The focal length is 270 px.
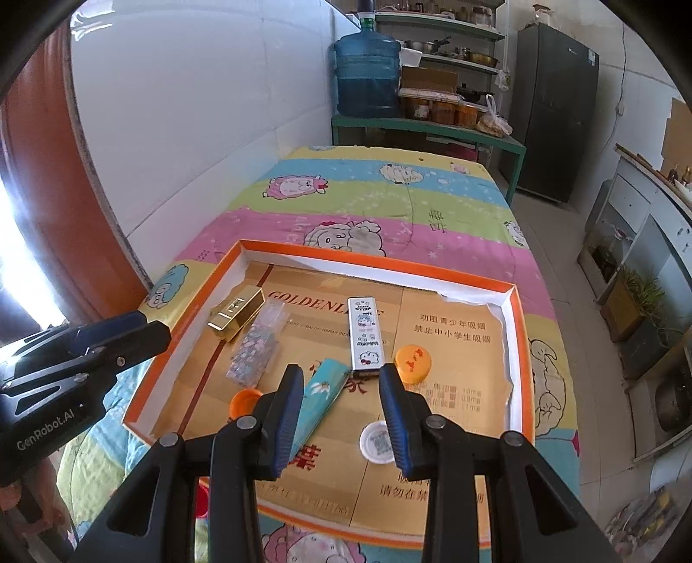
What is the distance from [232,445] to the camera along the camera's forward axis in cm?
6.5

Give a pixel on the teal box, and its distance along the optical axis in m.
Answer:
[322,392], 0.181 m

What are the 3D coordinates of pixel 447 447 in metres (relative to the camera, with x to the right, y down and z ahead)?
(0.030, 0.042, 0.065)

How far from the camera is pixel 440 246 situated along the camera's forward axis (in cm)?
31.5

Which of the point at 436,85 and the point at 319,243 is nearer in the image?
the point at 319,243

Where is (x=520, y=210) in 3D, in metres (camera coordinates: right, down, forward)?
(1.200, -0.626, 1.432)

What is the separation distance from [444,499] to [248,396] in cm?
17.0

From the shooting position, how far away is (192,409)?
184 millimetres

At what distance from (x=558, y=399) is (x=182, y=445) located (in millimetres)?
277

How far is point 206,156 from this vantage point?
33.8 cm

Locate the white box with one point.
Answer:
[366, 334]

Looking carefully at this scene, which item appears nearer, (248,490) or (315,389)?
(248,490)

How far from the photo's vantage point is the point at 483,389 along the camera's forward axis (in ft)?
0.610

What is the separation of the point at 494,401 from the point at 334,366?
0.133m

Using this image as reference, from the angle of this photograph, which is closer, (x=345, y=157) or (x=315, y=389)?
(x=315, y=389)

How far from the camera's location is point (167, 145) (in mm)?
254

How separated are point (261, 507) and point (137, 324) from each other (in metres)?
0.143

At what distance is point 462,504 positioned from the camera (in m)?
0.044

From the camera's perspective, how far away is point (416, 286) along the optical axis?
25.9 centimetres

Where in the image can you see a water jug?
[366, 74]
